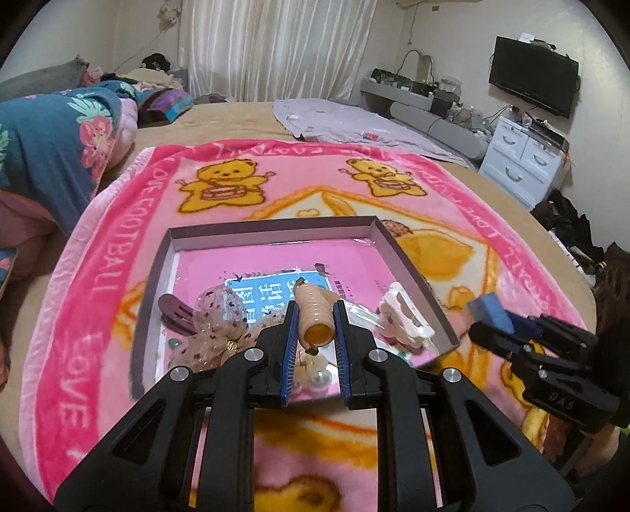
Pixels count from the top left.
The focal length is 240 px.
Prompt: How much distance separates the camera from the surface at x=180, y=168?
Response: Approximately 48.3 centimetres.

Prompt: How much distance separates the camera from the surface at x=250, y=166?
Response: Approximately 52.0 centimetres.

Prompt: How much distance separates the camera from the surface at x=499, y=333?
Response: Approximately 12.4 centimetres.

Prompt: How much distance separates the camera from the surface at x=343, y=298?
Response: Approximately 27.2 centimetres.

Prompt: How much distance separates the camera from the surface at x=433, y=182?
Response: Approximately 60.4 centimetres.

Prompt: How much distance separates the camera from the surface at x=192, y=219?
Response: Approximately 35.6 centimetres.

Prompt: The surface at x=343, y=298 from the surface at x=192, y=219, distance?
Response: Approximately 26.7 centimetres.

